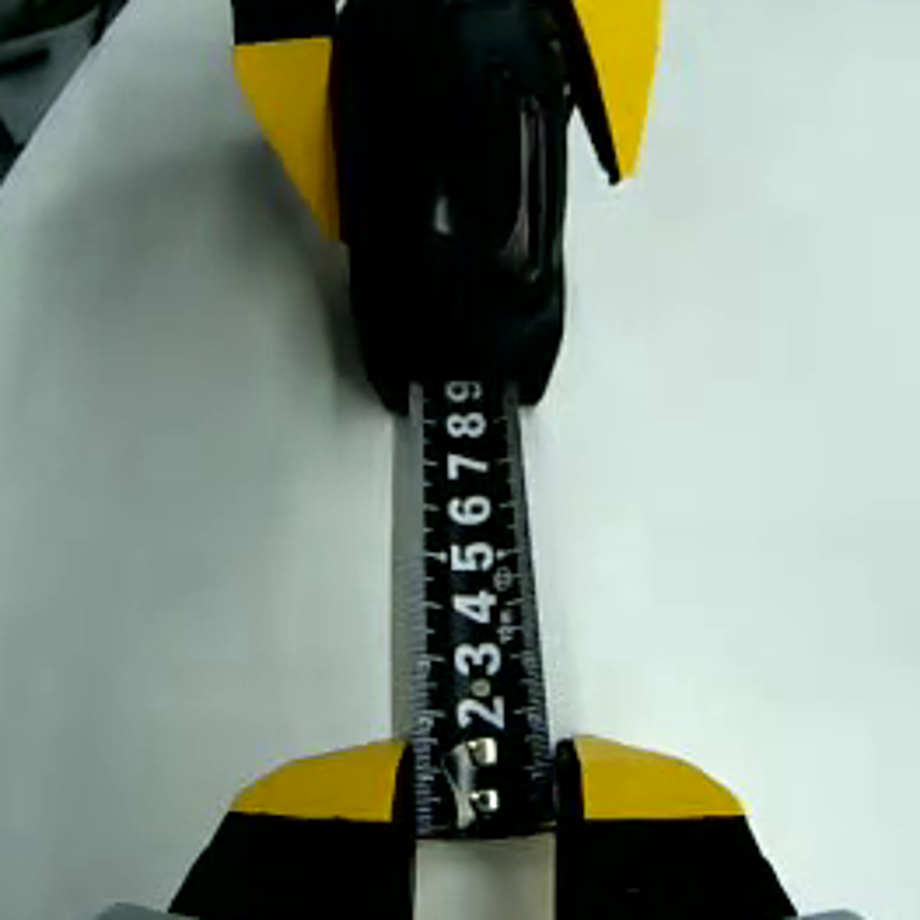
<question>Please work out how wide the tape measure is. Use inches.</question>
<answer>0.9</answer>
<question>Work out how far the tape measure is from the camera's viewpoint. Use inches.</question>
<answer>5.4</answer>
